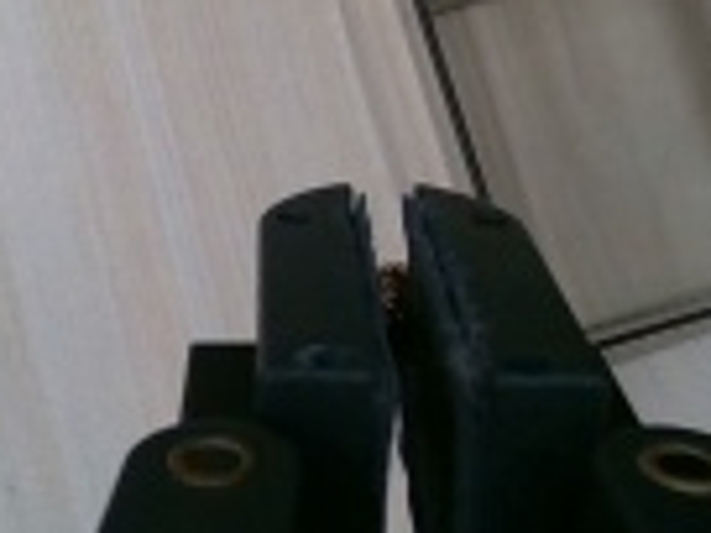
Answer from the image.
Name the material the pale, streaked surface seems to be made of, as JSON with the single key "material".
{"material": "wood or wood-effect laminate"}

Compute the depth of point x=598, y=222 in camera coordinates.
23.5 cm

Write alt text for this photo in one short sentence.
A dark two-fingered gripper is held over a pale, wood-grained surface.

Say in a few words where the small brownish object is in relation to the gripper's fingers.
Between the two fingers

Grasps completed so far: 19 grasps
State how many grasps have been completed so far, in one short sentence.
19 grasps have been completed so far.

